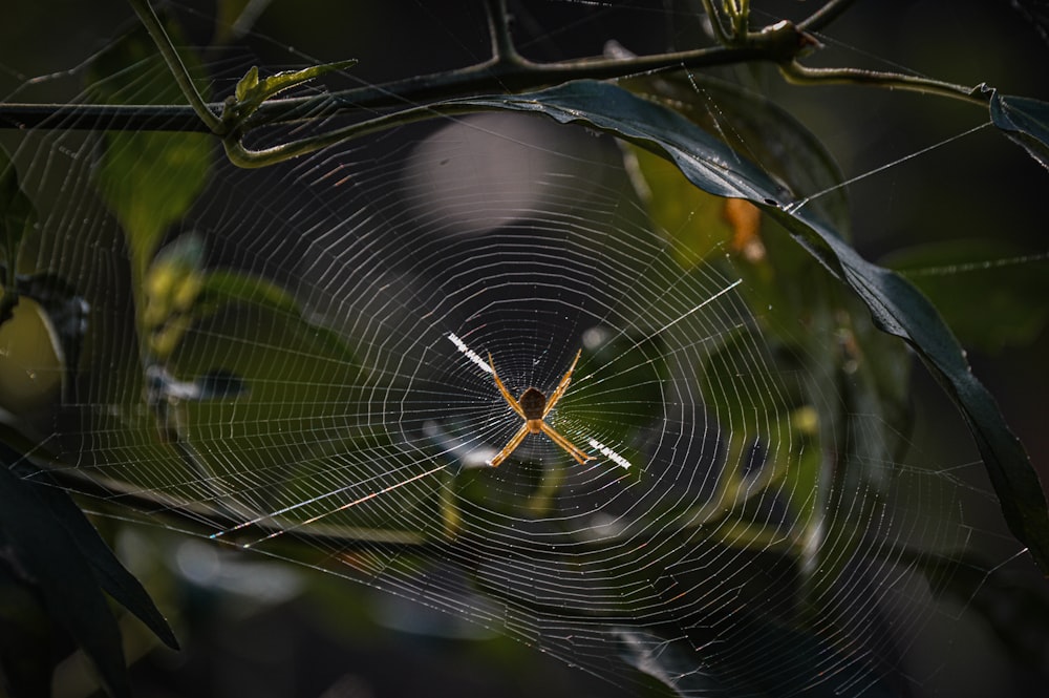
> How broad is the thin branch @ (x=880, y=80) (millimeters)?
about 4 millimeters
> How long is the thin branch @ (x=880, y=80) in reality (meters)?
about 0.058 meters
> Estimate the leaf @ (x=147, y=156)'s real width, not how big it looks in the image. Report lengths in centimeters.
about 3.8 centimeters
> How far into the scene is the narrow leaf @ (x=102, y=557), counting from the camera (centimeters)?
about 39.3 centimeters
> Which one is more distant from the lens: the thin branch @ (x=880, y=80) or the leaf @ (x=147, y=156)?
the leaf
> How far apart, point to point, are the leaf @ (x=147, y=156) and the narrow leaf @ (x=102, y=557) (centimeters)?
about 19.4 centimeters
